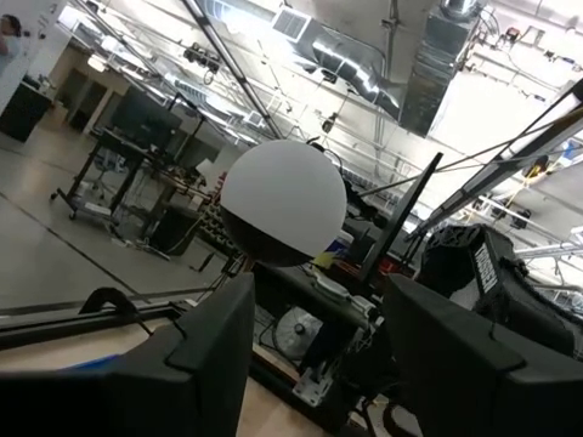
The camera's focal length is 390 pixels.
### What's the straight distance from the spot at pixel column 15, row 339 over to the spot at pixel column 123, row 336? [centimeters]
Straight line: 16.8 cm.

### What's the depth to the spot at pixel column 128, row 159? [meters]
About 3.626 m from the camera.

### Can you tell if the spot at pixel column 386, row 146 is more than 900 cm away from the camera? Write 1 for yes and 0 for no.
0

